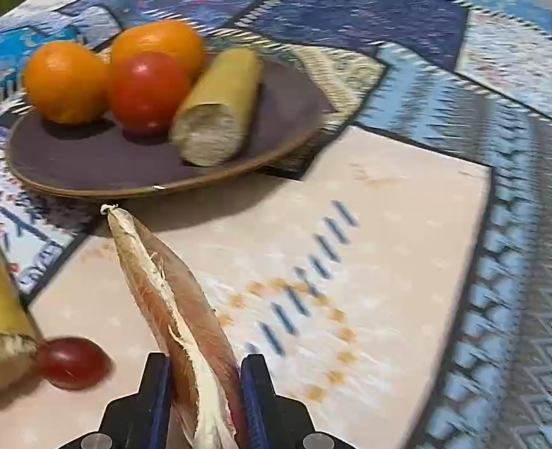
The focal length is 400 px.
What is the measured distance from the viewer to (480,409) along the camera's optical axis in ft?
0.437

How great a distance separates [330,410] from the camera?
0.437 feet

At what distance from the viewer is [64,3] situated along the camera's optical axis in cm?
37.3

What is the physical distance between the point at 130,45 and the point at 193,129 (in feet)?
0.335

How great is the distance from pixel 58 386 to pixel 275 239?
4.33 inches

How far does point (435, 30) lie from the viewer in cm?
34.8

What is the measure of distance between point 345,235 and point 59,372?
0.133 m

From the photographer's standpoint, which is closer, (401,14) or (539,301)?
(539,301)

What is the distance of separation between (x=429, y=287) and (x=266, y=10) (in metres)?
0.334

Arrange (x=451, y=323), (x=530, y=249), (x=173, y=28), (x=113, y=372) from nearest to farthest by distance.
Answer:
(x=113, y=372)
(x=451, y=323)
(x=530, y=249)
(x=173, y=28)

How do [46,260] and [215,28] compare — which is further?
[215,28]

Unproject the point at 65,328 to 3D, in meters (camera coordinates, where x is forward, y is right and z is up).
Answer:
(0.146, -0.086, -0.042)

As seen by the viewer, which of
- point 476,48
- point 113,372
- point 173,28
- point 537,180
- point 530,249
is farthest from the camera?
point 476,48

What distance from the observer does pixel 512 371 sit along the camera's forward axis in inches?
5.62

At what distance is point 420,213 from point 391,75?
0.162m

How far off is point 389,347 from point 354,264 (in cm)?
4.0

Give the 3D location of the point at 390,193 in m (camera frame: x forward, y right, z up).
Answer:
(0.197, 0.058, 0.016)

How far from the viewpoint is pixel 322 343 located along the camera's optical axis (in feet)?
0.492

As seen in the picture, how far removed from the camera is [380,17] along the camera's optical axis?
1.179 feet

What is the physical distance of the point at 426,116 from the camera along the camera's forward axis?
260 mm

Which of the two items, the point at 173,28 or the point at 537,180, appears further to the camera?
the point at 173,28

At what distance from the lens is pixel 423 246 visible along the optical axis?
0.180 meters

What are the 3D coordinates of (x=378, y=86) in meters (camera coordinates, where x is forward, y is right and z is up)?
(0.290, 0.081, 0.105)
